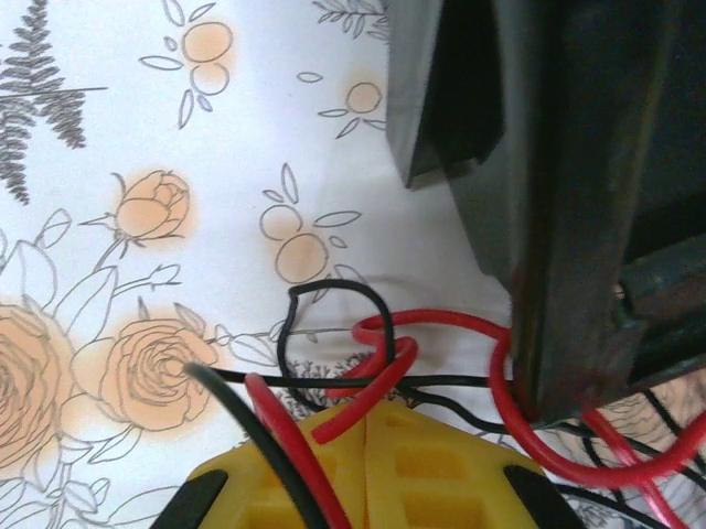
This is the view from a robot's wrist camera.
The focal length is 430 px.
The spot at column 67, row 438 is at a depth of ten centimetres.
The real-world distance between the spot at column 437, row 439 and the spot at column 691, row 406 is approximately six centimetres.
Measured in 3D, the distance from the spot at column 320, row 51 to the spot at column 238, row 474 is ten centimetres.
